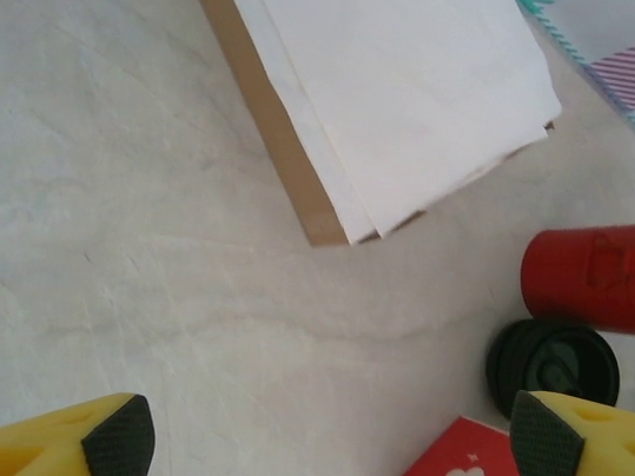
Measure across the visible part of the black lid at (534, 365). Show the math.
True size ≈ 10.2 cm
Endpoints: (484, 372), (615, 356)
Apparent size = √((615 − 484)² + (372 − 356)²) = 132 px
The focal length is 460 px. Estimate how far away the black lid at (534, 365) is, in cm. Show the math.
Depth = focal length × true size / apparent size = 460 × 10.2 / 132 = 35.5 cm
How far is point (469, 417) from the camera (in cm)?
38.0
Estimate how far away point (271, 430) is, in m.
0.300
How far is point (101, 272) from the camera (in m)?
0.257
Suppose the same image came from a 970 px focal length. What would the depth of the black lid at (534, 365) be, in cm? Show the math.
Depth = focal length × true size / apparent size = 970 × 10.2 / 132 = 75.0 cm
